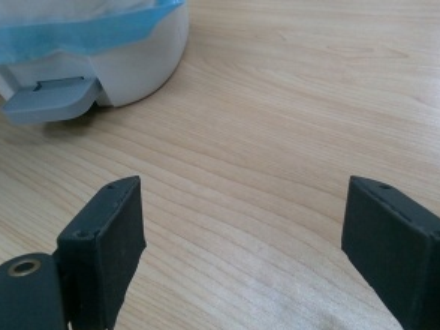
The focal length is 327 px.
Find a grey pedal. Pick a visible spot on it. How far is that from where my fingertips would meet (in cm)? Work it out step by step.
Where the fingertips would meet: at (240, 199), depth ~ 11.2 cm
Grey pedal: at (48, 98), depth ~ 23.2 cm
Forward = object depth - fingertip depth = 23.2 - 11.2 = 12.0 cm
Right of the fingertips ~ -12.8 cm
Down from the fingertips ~ -6.5 cm
Distance = sqrt(forward**2 + right**2 + down**2) = sqrt(12.0**2 + (-12.8)**2 + (-6.5)**2) = 18.7 cm
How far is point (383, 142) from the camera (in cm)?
19.0
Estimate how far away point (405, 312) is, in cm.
7.4
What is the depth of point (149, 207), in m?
0.189
